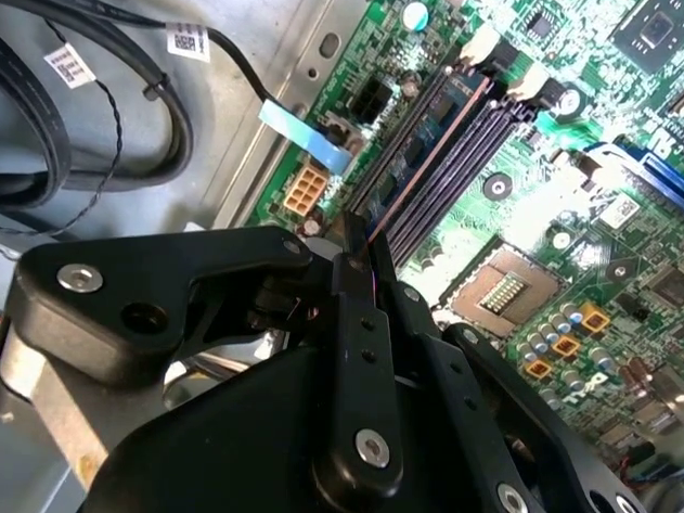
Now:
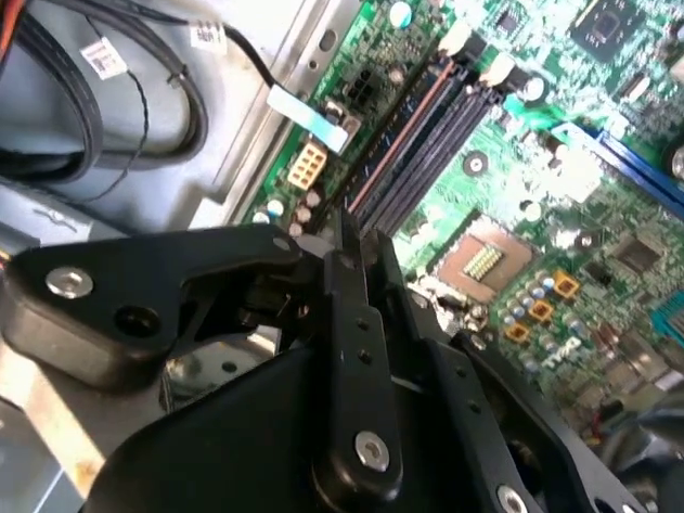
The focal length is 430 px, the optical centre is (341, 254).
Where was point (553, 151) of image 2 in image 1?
[587, 173]
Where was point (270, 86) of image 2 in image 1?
[262, 99]
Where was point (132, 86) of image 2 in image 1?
[103, 97]
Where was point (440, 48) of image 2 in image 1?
[462, 56]
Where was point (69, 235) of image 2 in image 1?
hidden
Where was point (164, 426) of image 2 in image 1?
on the gripper
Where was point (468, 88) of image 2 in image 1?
[493, 102]
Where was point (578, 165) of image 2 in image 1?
[615, 188]
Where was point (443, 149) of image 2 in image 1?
[462, 170]
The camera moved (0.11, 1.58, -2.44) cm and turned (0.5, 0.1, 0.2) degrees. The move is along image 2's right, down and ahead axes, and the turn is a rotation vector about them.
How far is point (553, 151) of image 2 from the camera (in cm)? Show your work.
In image 1: (587, 173)
Lens distortion: small
With the camera's turn undone = (587, 173) rotated by (-0.5, -0.1, -0.2) degrees = (585, 176)
Disparity in x = 585 − 553 = 32 px
Pixels from centre = 585 − 341 = 244 px
Depth = (focal length × move right − pixels from centre × move ahead) / disparity = (430 × 0.11 − 244 × (-2.44)) / 32 = (47.3 − (-595.36)) / 32 = 642.66 / 32 = 20.1 cm
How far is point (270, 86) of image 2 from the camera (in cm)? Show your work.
In image 1: (262, 99)
Lens distortion: small
With the camera's turn undone = (262, 99) rotated by (-0.5, -0.1, -0.2) degrees = (261, 103)
Disparity in y = 103 − 86 = 17 px
Pixels from centre = 103 − 254 = -151 px
Depth = (focal length × move down − pixels from centre × move ahead) / disparity = (430 × 1.58 − (-151) × (-2.44)) / 17 = (679.4 − 368.44) / 17 = 310.96 / 17 = 18.3 cm
